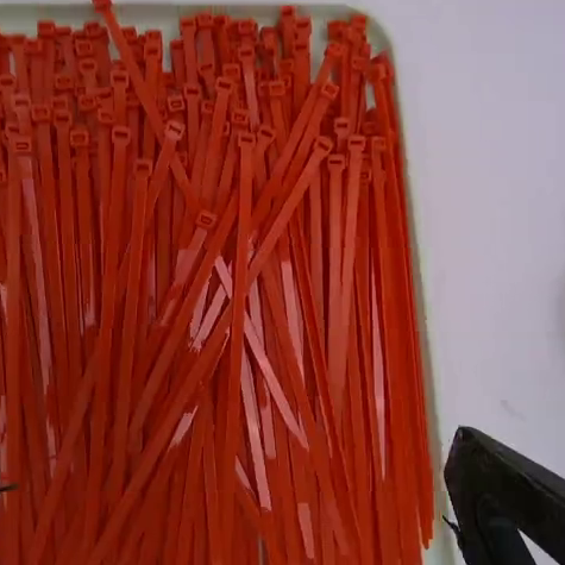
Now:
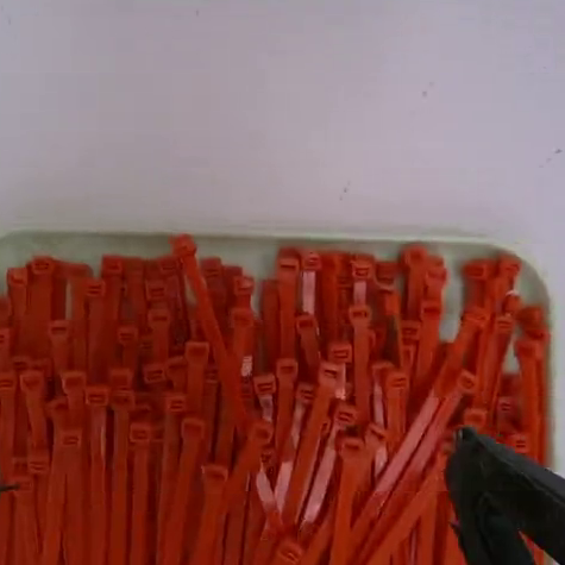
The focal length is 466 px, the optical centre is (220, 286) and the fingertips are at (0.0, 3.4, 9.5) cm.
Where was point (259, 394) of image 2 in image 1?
[172, 110]
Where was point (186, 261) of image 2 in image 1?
[103, 11]
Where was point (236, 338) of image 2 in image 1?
[149, 66]
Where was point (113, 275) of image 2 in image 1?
[48, 37]
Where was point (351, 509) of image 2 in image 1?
[254, 192]
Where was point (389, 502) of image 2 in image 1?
[283, 182]
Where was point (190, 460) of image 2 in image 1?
[121, 161]
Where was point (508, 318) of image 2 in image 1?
[362, 59]
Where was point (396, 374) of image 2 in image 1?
[275, 83]
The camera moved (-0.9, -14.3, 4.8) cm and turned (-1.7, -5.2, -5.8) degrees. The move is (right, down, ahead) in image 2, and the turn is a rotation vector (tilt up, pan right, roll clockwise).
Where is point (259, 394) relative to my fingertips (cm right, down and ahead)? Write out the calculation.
Same point in image 1: (172, 110)
Lens distortion: small
With the camera's turn undone = (172, 110) rotated by (1.7, 5.2, 5.8) degrees = (233, 93)
Shift in y = 93 - 394 = -301 px
Pixels from centre = 93 - 286 = -193 px
Depth = (focal length * move down - pixels from centre * move ahead) / shift = (466 * (-14.3) - (-193) * 4.8) / (-301) = (-6663.8 - (-926.4)) / (-301) = -5737.4 / (-301) = 19.1 cm
Right of the camera = (x - centre x) * depth / focal length = (259 - 220) * 19.1 / 466 = 1.6 cm
Down from the camera = (y - centre y) * depth / focal length = (394 - 286) * 19.1 / 466 = 4.4 cm
Offset = (right, down, depth) - fingertips = (1.6, 4.4, 19.1) - (0.0, 3.4, 9.5) = (1.6, 1.0, 9.6) cm
Between the fingers? no
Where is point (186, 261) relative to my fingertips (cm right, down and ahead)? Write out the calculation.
Same point in image 1: (103, 11)
Lens distortion: small
With the camera's turn undone = (103, 11) rotated by (1.7, 5.2, 5.8) degrees = (174, -12)
Shift in y = -12 - 261 = -273 px
Pixels from centre = -12 - 286 = -298 px
Depth = (focal length * move down - pixels from centre * move ahead) / shift = (466 * (-14.3) - (-298) * 4.8) / (-273) = (-6663.8 - (-1430.4)) / (-273) = -5233.4 / (-273) = 19.2 cm
Right of the camera = (x - centre x) * depth / focal length = (186 - 220) * 19.2 / 466 = -1.4 cm
Down from the camera = (y - centre y) * depth / focal length = (261 - 286) * 19.2 / 466 = -1.0 cm
Offset = (right, down, depth) - fingertips = (-1.4, -1.0, 19.2) - (0.0, 3.4, 9.5) = (-1.4, -4.4, 9.7) cm
Between the fingers? no
